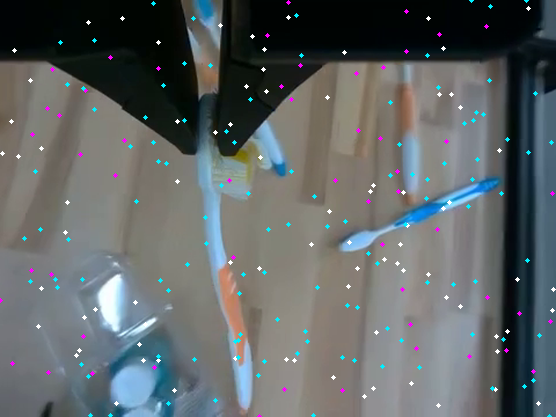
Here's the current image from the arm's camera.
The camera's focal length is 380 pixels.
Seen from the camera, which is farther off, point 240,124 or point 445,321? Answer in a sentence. When point 240,124 and point 445,321 are compared by camera distance, the farther is point 445,321.
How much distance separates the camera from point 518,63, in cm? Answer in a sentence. From the viewpoint of this photo, point 518,63 is 40.7 cm away.
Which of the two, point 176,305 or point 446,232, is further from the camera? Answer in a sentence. Of point 176,305 and point 446,232, the more distant from the viewpoint is point 446,232.
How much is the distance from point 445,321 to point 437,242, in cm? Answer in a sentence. The 3D distance between point 445,321 and point 437,242 comes to 7.2 cm.
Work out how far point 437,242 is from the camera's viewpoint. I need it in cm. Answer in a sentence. Point 437,242 sits 36.7 cm from the camera.
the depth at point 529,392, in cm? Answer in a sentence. The camera sees point 529,392 at a depth of 34.9 cm.
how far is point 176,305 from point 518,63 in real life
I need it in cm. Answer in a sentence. The actual distance between point 518,63 and point 176,305 is close to 41.6 cm.
